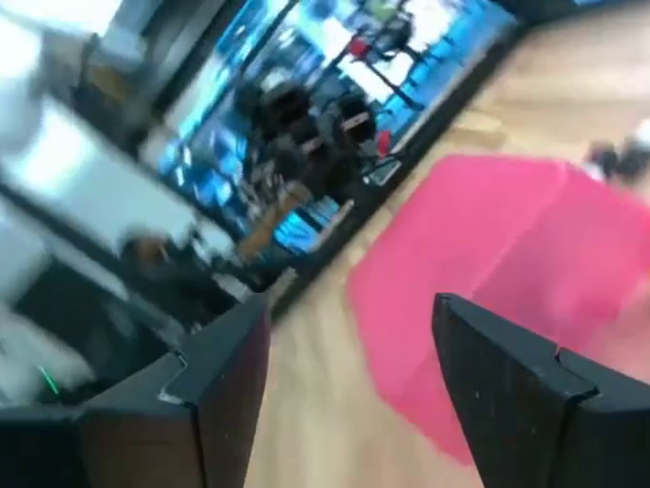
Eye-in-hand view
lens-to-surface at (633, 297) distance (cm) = 26.5
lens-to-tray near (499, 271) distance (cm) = 24.2
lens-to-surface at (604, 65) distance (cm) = 45.4
